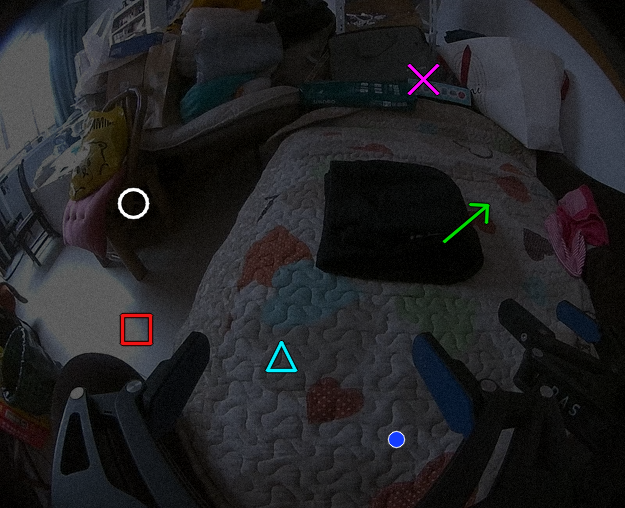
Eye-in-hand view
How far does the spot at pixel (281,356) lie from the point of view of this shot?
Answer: I'd estimate 7.7 inches.
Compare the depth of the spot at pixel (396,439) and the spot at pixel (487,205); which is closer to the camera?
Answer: The spot at pixel (396,439) is nearer.
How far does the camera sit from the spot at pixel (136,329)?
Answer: 23.0 inches, roughly.
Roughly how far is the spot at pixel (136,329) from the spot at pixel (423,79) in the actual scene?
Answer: Around 47.4 inches.
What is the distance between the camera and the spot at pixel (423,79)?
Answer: 21.1 inches or so.
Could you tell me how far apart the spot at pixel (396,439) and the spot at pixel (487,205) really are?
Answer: Looks like 15.3 inches.
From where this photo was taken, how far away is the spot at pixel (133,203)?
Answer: I'd say 25.5 inches.
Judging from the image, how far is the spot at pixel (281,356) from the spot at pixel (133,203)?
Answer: Approximately 31.4 inches.
